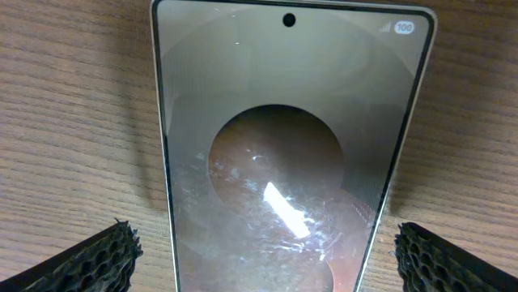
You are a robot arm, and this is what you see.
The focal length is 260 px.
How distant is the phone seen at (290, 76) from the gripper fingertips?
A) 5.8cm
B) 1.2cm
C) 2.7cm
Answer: A
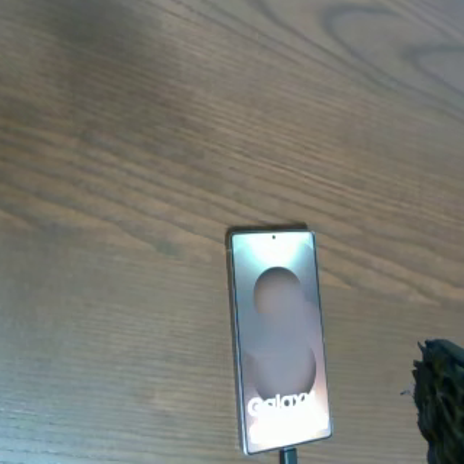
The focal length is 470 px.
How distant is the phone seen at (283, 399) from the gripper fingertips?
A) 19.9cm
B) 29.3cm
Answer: B
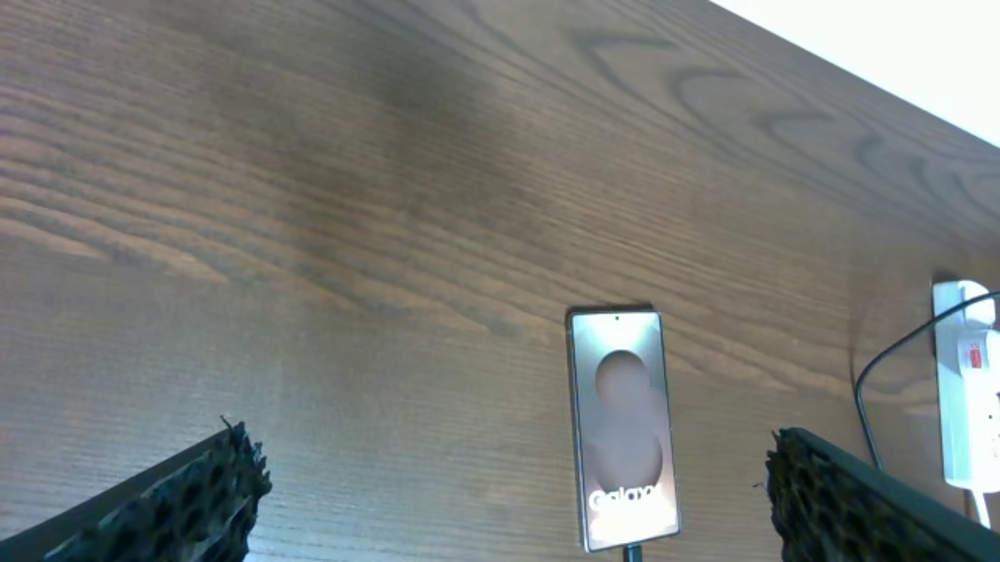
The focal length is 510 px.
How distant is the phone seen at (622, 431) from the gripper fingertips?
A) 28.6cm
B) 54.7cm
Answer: A
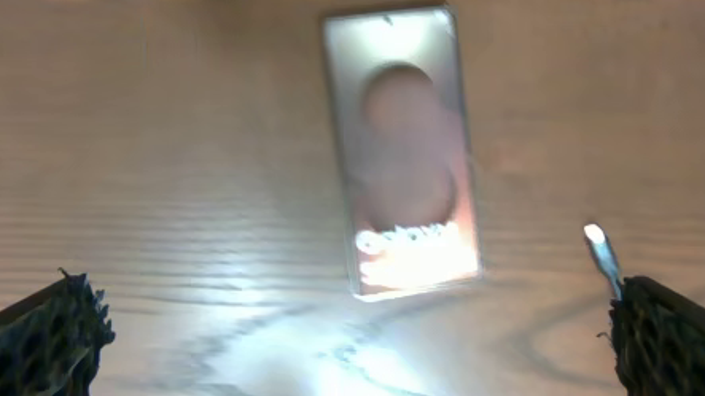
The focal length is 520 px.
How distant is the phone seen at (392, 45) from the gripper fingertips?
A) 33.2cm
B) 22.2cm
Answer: B
